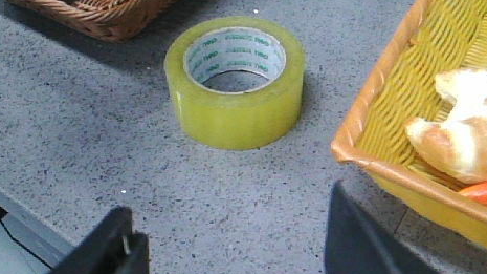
The tape at pixel [234, 121] lies roughly 26.5 cm from the fingertips.
